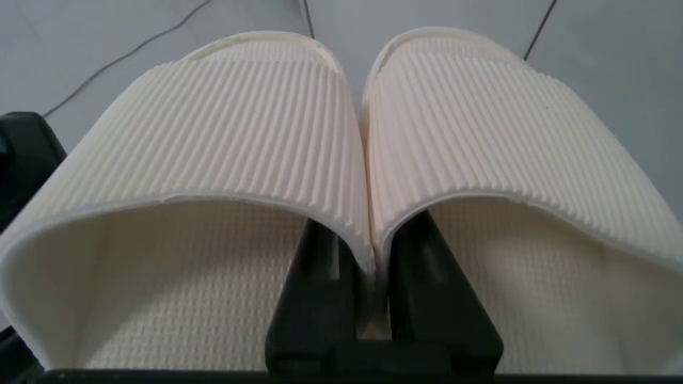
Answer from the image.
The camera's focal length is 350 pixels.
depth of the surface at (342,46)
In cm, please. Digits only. 45.7
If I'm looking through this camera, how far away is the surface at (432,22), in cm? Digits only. 30.6
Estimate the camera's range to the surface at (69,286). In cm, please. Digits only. 10.9
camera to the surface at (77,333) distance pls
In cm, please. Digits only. 11.4
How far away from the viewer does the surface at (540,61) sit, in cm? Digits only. 24.1
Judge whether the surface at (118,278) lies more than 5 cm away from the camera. yes
